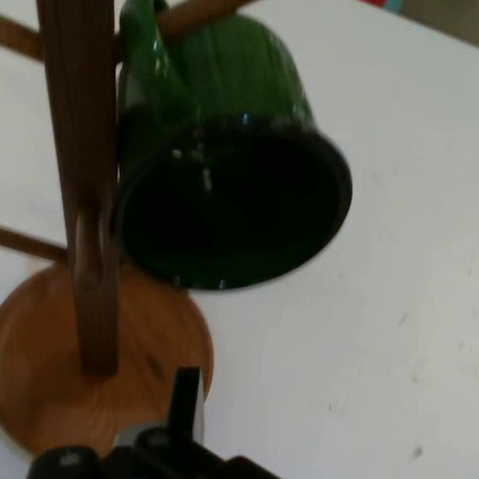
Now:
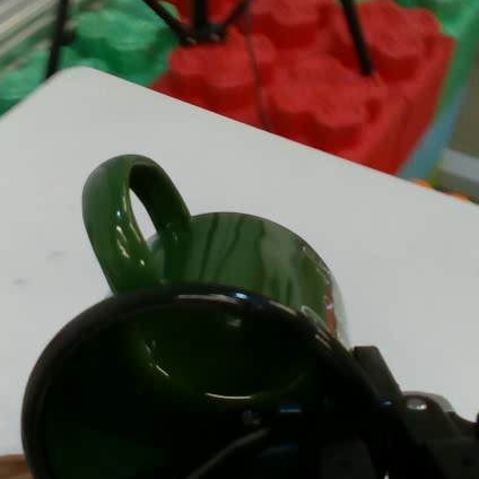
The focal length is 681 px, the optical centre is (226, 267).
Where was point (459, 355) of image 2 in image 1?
[469, 177]
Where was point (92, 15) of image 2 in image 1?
out of view
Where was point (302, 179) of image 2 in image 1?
[317, 18]
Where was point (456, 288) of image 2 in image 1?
[464, 121]
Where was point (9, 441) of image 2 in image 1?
hidden
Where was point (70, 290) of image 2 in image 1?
hidden
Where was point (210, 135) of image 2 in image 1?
out of view
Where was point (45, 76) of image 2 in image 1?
out of view
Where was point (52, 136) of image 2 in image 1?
out of view
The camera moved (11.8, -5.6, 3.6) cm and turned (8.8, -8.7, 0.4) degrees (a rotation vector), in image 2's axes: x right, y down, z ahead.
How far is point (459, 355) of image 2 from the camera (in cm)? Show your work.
Same point in image 1: (469, 177)
Lens distortion: small
Corrected for the turn = (469, 177) rotated by (-8.8, 8.7, -0.4) degrees = (590, 278)
Shift in x = 590 − 459 = 131 px
Pixels from centre = 590 − 226 = 364 px
Depth = (focal length × move right − pixels from centre × move ahead) ÷ shift = (681 × 11.8 − 364 × 3.6) ÷ 131 = (8035.8 − 1310.4) ÷ 131 = 6725.4 ÷ 131 = 51.3 cm
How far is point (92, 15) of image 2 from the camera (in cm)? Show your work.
Same point in image 1: out of view, so can't triangulate
Estimated depth ≈ 93.0 cm
